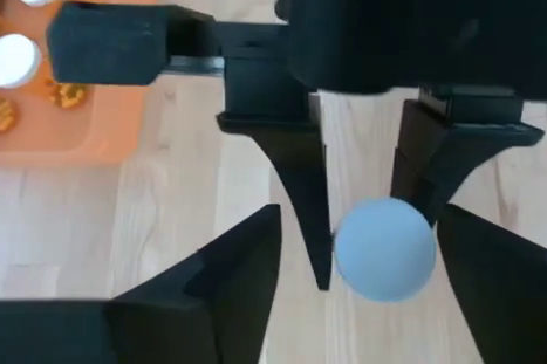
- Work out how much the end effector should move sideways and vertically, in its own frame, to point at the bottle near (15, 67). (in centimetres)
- Aligning the claw with the bottle near (15, 67) in the tool frame takes 26.2 centimetres left and 2.0 centimetres up.
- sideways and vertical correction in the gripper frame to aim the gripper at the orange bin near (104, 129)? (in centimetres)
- To line the gripper up with the orange bin near (104, 129) in its own frame, it should move 18.7 centimetres left and 2.6 centimetres down.
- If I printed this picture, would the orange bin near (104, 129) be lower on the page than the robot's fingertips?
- No.
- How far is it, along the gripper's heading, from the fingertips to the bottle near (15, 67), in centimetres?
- Around 21.2 centimetres to go.
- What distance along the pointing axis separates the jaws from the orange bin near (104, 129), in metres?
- The orange bin near (104, 129) is 0.190 metres ahead.
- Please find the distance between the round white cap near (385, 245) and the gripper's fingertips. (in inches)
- The fingertips are 0.5 inches from the round white cap near (385, 245).
